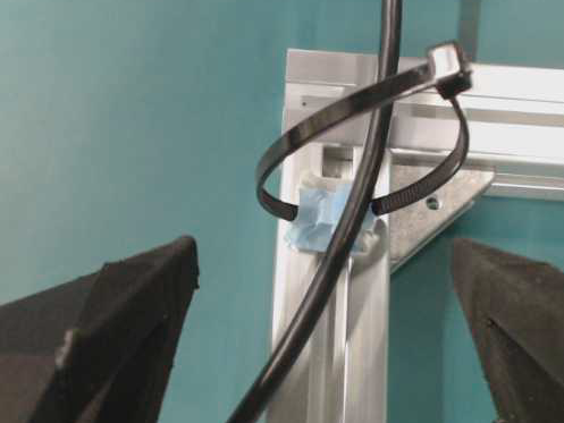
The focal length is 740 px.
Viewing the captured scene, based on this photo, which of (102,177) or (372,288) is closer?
(372,288)

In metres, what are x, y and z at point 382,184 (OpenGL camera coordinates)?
(0.025, 0.007, -0.186)

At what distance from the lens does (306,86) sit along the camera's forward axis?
19.9cm

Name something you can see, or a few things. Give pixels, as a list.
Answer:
- corner bracket [434, 204]

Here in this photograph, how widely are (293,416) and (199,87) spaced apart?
0.347ft

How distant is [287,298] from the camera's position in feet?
0.587

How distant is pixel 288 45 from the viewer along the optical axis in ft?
0.760

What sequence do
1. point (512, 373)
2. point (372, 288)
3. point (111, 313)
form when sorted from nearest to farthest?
point (111, 313) → point (512, 373) → point (372, 288)

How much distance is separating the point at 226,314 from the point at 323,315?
35 millimetres

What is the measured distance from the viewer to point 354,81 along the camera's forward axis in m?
0.197

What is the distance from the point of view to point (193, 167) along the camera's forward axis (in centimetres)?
21.8

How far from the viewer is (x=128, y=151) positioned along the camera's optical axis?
219 millimetres

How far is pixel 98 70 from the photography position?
0.746 feet

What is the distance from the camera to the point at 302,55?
19.9cm

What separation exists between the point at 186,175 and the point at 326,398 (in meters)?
0.079

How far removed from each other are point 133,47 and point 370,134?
0.087 m

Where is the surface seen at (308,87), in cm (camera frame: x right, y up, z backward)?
(0.7, 3.3, -19.9)

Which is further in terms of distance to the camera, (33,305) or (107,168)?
(107,168)
